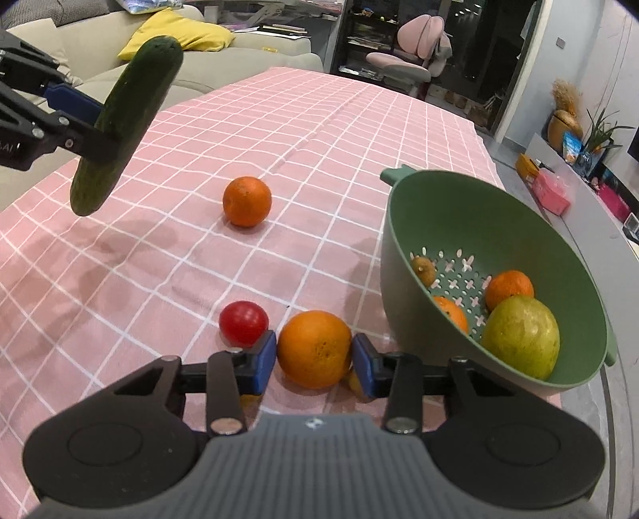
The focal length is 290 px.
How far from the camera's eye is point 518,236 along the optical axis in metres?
0.231

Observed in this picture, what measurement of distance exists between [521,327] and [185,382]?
0.188 m

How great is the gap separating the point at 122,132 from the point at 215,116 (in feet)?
1.123

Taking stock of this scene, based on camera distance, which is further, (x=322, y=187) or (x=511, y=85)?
(x=511, y=85)

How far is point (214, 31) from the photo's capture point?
0.909m

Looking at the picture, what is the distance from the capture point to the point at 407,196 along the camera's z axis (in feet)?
0.683

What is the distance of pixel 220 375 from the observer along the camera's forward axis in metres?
0.081

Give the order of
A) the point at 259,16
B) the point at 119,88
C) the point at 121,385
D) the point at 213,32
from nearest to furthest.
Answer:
the point at 121,385
the point at 119,88
the point at 213,32
the point at 259,16

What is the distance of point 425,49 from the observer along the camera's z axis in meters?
1.534

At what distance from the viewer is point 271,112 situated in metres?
0.467

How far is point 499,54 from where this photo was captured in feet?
7.371

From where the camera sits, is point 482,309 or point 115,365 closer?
point 115,365

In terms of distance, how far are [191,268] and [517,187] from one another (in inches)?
78.12

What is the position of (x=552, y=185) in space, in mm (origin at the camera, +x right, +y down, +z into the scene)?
(1490, -522, 1372)

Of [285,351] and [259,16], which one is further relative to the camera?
[259,16]

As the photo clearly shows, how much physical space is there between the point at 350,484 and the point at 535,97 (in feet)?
9.891

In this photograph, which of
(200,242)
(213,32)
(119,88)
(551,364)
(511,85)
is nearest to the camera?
(119,88)

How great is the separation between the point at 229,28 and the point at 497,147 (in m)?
2.231

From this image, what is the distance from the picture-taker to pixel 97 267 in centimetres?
19.6

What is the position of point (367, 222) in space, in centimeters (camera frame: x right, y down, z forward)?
(5.3, -4.6, 28.8)

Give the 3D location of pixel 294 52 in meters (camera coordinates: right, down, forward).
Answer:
(-0.090, -1.012, 1.128)

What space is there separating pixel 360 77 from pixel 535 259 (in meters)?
2.512

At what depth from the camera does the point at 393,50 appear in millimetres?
1901
